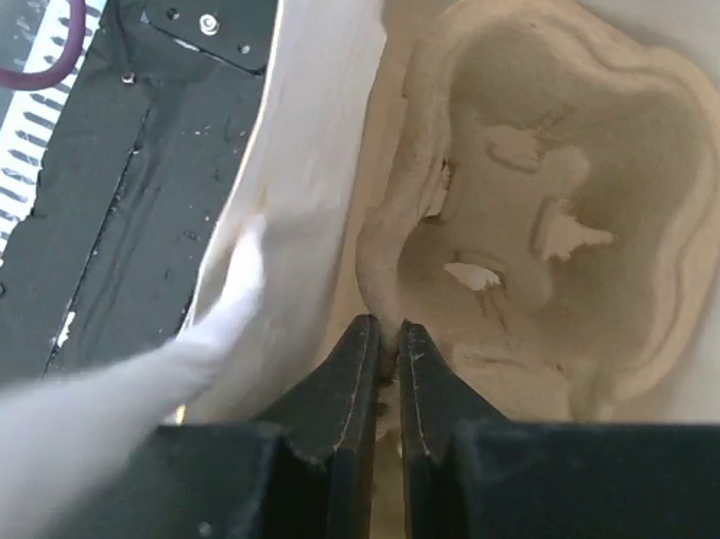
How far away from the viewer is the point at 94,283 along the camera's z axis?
0.332 m

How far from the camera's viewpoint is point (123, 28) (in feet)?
1.019

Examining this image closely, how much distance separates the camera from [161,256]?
0.332 metres

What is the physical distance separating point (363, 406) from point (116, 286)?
11.05 inches

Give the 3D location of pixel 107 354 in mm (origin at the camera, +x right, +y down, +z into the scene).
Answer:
(-146, 50, 338)

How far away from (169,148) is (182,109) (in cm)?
2.3

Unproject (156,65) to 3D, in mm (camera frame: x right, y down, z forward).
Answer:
(-110, -111, 314)

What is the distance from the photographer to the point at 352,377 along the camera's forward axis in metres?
0.101

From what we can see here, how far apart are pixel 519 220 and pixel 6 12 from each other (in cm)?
30.2

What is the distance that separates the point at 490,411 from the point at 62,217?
0.306 meters

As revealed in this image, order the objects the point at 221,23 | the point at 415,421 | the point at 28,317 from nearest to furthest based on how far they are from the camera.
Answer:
the point at 415,421
the point at 221,23
the point at 28,317

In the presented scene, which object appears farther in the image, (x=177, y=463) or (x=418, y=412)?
(x=418, y=412)

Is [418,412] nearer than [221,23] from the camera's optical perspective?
Yes

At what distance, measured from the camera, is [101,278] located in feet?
1.089

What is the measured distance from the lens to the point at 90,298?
0.333 m

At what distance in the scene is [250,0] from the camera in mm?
308

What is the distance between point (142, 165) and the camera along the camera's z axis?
1.061 feet

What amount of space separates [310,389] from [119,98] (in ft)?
0.910

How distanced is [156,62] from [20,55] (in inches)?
2.83

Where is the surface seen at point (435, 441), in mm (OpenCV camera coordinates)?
(10, 22, 71)

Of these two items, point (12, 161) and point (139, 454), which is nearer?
point (139, 454)

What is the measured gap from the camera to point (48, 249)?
0.327 meters

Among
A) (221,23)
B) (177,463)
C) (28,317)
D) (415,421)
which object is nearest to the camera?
(177,463)
